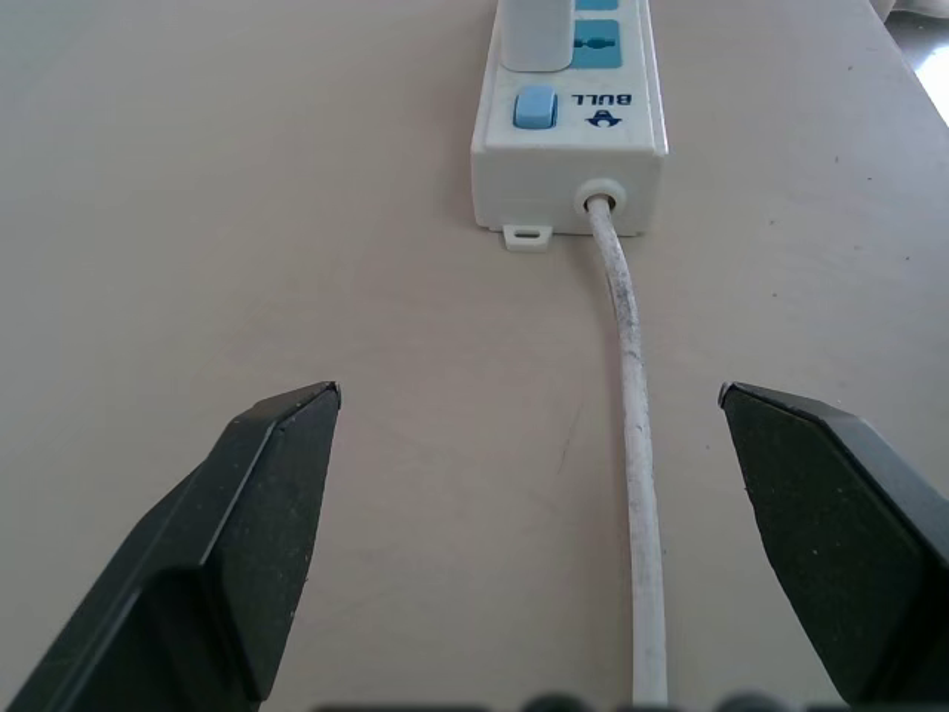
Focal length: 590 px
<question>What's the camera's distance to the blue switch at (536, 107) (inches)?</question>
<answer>6.7 inches.</answer>
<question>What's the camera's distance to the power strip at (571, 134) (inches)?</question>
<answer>6.6 inches.</answer>
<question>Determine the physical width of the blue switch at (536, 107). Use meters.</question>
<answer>0.012 meters.</answer>
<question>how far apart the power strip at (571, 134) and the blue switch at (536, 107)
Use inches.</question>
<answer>0.5 inches.</answer>
